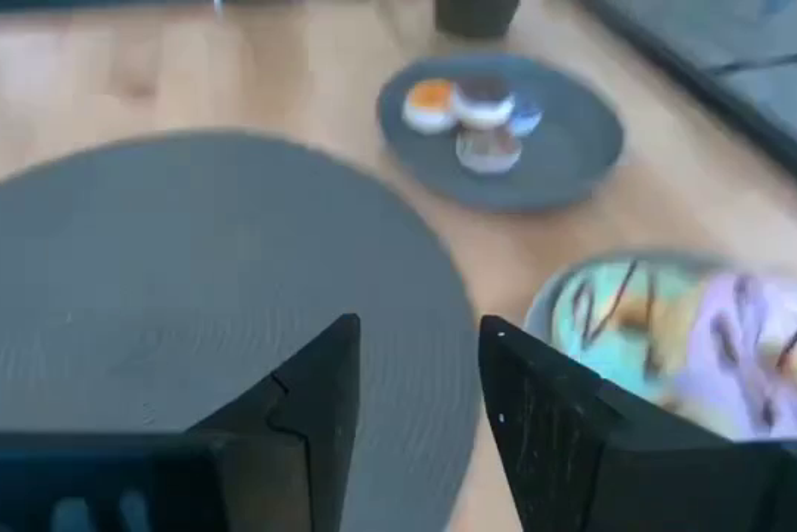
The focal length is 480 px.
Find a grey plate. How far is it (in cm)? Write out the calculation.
Pixel: (574, 142)
Edge pixels: (384, 133), (622, 133)
Size in pixels = 622 - 384 = 238 px
Real size ≈ 19.1 cm
Distance from the camera = focal length × real size / size in pixels = 480 × 19.1 / 238 = 38.5 cm
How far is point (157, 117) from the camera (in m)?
0.406
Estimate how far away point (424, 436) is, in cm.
23.8
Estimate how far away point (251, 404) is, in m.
0.064
